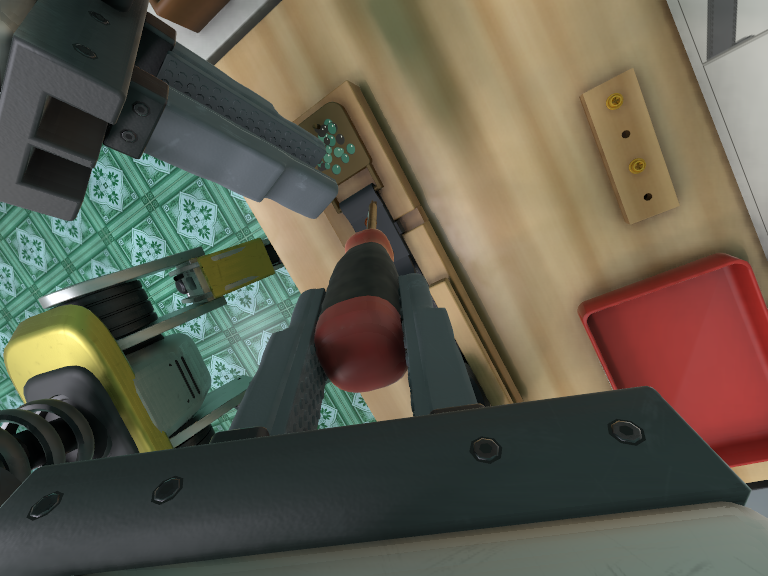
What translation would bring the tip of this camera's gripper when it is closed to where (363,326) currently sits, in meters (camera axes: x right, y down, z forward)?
(0.001, 0.006, -0.039)

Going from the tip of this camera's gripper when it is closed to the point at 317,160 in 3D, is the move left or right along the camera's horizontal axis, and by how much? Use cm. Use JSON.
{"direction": "left", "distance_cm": 2.7}

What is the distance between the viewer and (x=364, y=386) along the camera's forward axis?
0.122m

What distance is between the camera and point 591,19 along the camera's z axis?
0.282 m

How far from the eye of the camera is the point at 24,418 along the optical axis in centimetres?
37.7

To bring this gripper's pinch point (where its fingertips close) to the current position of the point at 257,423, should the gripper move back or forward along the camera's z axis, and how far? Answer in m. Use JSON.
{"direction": "back", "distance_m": 0.066}

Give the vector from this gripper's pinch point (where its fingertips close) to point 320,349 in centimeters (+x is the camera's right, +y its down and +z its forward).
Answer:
(-1.2, 1.3, -3.5)

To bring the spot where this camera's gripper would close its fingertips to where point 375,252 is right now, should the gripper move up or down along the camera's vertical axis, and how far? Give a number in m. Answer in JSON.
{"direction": "up", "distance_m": 0.021}

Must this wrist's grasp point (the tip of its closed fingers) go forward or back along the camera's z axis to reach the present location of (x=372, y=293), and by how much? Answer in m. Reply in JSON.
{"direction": "back", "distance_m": 0.028}

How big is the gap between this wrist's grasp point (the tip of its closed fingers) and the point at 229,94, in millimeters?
104

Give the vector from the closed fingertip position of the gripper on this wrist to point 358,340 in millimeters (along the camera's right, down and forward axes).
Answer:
(0, 10, -39)

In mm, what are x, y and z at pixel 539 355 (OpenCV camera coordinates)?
(155, 67, 371)

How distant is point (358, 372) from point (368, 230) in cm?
9.5

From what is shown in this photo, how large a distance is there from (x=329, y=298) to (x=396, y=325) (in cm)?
2.9

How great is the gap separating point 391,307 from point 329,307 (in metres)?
0.021

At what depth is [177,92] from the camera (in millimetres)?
126

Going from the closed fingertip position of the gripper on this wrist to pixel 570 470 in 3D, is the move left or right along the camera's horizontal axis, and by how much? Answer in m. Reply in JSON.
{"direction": "right", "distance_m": 0.033}

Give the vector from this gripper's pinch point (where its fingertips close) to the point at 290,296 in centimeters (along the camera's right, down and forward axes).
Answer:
(-34.0, 2.6, 123.1)

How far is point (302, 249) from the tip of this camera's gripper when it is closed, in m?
0.273

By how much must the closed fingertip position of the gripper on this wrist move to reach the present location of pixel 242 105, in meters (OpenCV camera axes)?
(-0.053, -0.085, 0.008)
